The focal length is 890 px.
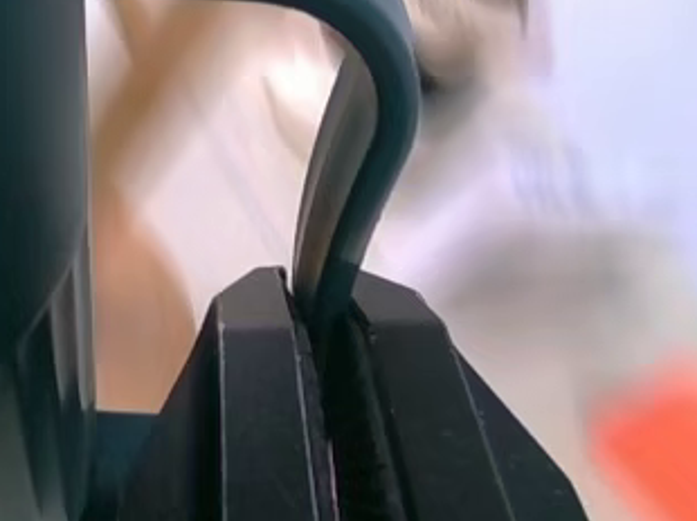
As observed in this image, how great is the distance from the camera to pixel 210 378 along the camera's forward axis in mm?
73

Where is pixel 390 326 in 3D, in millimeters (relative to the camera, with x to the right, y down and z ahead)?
(3, 6, 78)

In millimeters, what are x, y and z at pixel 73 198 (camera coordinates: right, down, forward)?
(-24, -5, 76)

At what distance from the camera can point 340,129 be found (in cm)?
7.9

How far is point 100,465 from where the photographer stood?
109 mm

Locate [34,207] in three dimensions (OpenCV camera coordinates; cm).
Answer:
(-2.6, -0.4, 7.0)

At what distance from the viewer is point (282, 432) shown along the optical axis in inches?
2.59

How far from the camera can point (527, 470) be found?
68 millimetres

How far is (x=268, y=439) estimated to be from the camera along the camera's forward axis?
0.07 metres

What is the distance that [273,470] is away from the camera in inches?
2.47

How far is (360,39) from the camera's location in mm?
67

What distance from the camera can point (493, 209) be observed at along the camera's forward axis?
15.56 inches
